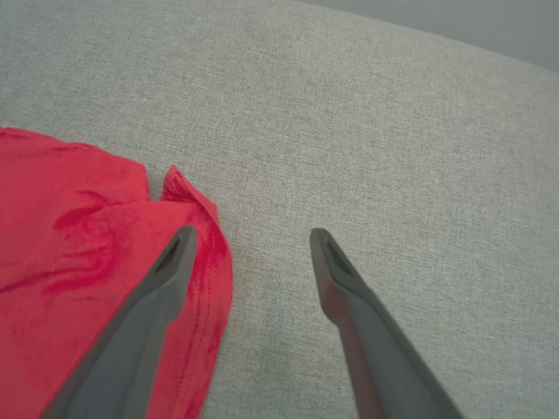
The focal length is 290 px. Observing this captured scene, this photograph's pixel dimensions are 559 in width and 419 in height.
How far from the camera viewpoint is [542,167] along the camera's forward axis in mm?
235

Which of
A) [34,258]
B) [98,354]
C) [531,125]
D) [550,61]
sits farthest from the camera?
[550,61]

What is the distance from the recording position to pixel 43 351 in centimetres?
12.9

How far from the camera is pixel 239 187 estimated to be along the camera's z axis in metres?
0.179

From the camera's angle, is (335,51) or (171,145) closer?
(171,145)

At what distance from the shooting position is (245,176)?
0.182 meters

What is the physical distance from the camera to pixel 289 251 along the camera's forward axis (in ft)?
0.570

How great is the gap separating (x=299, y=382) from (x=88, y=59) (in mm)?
253

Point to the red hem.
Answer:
(213,256)

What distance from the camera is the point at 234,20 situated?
229 mm

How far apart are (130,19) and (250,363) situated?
26.0 centimetres

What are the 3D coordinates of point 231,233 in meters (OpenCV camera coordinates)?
(-0.029, 0.014, 0.170)

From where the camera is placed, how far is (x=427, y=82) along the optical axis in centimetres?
24.0

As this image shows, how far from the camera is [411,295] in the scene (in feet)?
0.595

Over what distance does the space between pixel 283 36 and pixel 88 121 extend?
0.162m

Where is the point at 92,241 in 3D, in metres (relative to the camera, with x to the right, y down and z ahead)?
(-0.103, 0.018, 0.146)

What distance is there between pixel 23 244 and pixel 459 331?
255mm

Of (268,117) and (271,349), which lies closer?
(271,349)
